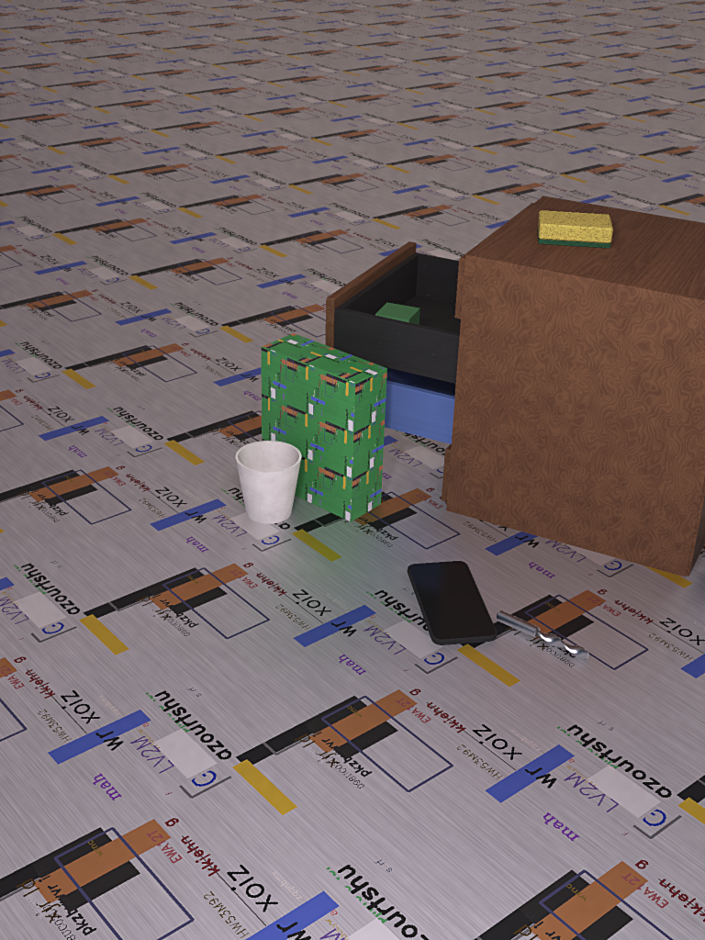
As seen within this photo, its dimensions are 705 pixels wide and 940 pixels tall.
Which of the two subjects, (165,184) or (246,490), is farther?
(165,184)

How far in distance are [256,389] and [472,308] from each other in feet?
1.781

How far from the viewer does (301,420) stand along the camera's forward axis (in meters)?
1.605

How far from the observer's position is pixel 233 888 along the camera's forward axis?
3.549 ft

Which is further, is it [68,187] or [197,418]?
[68,187]

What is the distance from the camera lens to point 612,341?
4.708 ft

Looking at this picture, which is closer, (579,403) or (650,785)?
(650,785)

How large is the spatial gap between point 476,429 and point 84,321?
0.888 m

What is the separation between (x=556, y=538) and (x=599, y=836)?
0.507 m

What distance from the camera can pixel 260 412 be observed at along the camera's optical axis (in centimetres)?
188.1

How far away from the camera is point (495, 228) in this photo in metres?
2.679

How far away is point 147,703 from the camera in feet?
4.235

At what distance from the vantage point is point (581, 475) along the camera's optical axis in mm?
1530

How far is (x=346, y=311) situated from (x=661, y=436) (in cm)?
42.8

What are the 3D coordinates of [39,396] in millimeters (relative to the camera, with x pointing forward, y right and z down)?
(1908, -480, -114)

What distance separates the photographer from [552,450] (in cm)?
153.3

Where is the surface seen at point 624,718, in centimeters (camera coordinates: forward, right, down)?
(129.2, 28.3, 25.8)
